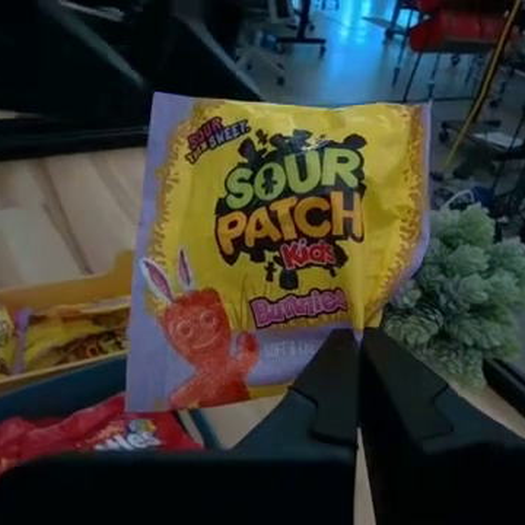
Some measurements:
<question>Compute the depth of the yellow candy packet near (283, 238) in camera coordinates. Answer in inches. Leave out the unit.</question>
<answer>4.5</answer>
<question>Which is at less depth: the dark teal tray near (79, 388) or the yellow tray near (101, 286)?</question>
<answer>dark teal tray</answer>
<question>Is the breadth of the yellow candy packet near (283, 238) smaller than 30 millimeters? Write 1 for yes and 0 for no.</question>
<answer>0</answer>
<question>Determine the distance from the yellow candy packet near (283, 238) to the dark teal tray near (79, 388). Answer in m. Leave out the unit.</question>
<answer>0.211</answer>
